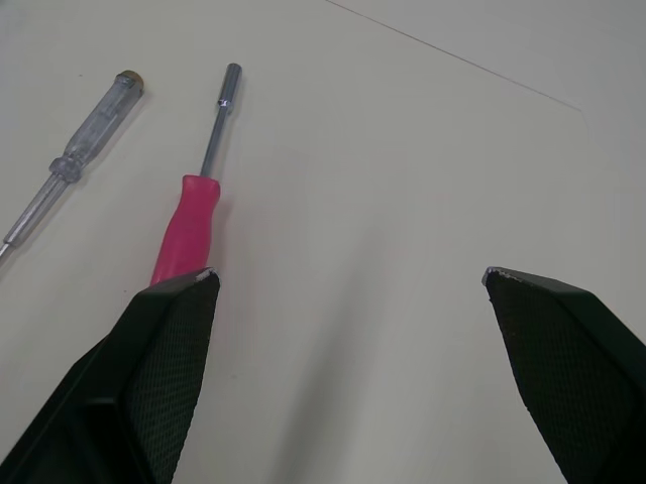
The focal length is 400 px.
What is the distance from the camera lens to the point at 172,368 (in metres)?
0.069

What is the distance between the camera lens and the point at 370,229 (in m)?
0.201

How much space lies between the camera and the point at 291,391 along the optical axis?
0.159 meters

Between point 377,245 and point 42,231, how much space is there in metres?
0.149

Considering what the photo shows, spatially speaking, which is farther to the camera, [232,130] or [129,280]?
[232,130]

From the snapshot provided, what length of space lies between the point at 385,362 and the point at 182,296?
4.61 inches

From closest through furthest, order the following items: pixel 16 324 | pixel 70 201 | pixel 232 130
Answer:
pixel 16 324, pixel 70 201, pixel 232 130

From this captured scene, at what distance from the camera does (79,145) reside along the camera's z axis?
0.607 ft

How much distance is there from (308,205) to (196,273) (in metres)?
0.112

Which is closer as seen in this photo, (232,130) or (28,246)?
(28,246)

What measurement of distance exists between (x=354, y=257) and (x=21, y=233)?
5.69 inches

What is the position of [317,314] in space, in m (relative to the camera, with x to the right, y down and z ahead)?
(-0.004, 0.031, 0.176)

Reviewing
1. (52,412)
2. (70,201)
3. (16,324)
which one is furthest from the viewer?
(70,201)

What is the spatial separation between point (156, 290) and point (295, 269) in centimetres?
10.9

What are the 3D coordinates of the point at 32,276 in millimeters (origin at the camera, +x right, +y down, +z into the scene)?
(-118, 13, 158)

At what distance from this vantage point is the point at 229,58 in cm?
23.2

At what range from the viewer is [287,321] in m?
0.172

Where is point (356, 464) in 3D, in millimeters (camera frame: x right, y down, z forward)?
(12, 85, 152)

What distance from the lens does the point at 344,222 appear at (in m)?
0.200

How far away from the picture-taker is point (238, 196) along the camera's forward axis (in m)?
0.193

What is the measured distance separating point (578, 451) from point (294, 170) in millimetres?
169

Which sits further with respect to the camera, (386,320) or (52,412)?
(386,320)

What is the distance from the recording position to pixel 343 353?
0.559 feet
